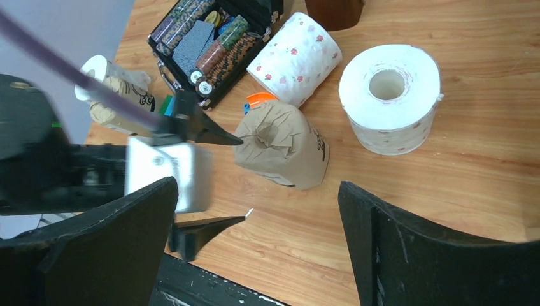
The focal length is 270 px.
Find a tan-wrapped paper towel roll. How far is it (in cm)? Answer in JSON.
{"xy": [282, 152], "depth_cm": 34.3}
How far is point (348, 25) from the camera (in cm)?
47.6
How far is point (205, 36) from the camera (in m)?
0.597
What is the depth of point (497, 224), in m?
0.325
